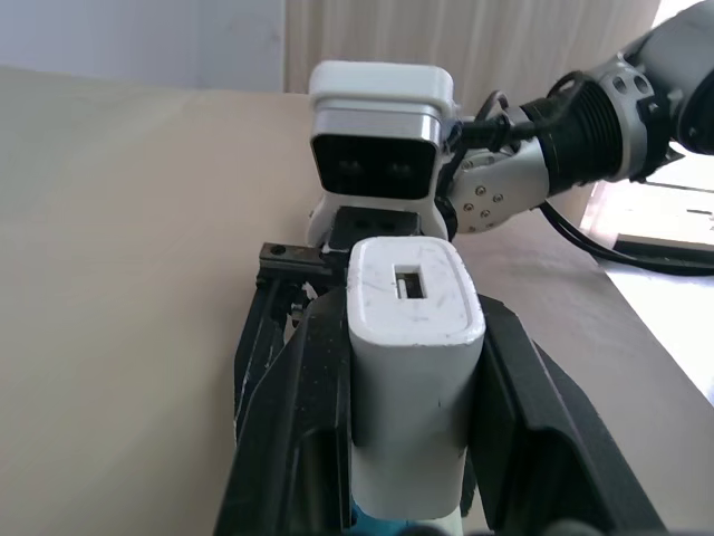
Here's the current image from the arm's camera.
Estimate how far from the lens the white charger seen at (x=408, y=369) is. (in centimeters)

~6.8 centimetres

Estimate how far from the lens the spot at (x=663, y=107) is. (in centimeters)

~23.3 centimetres

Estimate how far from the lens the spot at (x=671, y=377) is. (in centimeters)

~22.9 centimetres

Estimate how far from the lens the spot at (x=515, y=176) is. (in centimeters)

~23.9 centimetres

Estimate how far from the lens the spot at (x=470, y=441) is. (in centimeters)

~7.5 centimetres

